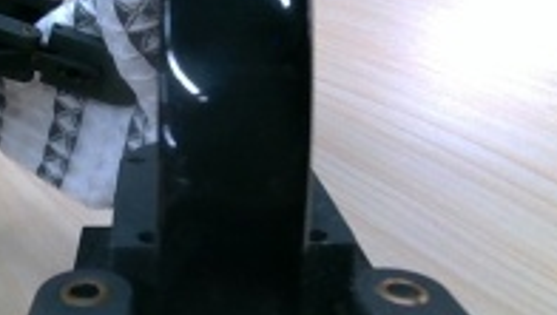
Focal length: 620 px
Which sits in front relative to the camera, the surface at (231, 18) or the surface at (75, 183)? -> the surface at (231, 18)
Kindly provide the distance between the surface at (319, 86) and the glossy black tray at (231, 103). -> roughly 33.8 cm
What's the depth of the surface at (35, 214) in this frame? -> roughly 32.5 cm
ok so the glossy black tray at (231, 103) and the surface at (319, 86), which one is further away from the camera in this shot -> the surface at (319, 86)
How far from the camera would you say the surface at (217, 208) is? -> roughly 6.6 cm
